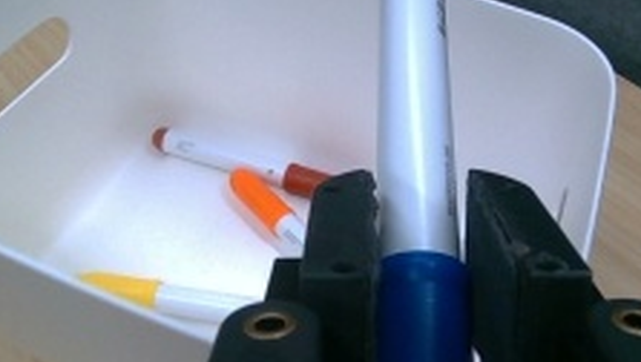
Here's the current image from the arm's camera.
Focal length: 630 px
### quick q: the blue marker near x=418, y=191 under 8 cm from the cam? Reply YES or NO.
NO

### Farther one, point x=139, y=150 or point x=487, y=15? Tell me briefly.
Farther: point x=139, y=150

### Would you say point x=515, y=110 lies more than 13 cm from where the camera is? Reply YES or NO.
YES

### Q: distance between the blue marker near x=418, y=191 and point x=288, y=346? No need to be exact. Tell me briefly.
I'd say 5 cm.

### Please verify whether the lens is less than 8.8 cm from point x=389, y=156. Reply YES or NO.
NO

